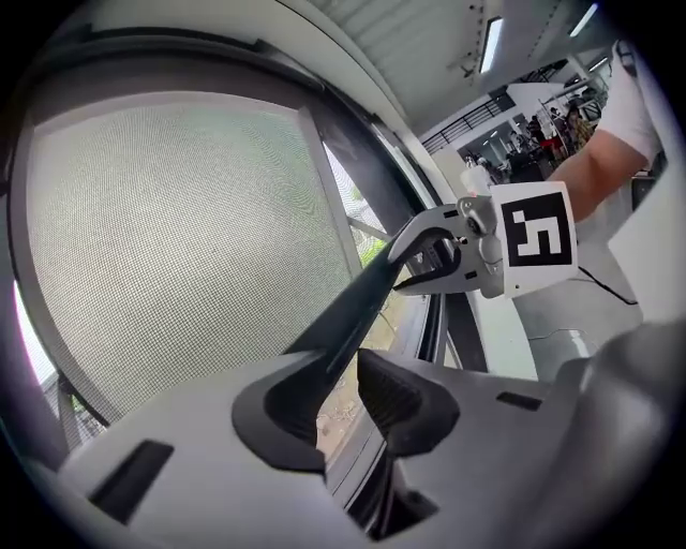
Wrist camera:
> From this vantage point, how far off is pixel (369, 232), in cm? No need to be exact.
57
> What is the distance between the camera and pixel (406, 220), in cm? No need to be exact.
48
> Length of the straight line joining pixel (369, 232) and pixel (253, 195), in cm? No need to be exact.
39
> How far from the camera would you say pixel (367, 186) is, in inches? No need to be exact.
20
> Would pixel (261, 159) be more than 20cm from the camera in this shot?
yes
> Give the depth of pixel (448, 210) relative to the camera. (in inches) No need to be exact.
6
